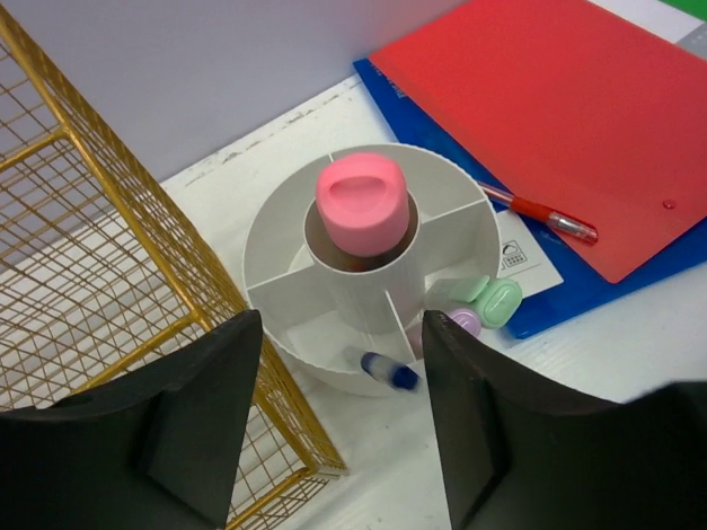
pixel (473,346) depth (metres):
0.107
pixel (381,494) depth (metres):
0.274
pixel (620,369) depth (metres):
0.284
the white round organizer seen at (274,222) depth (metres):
0.288
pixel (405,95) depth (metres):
0.414
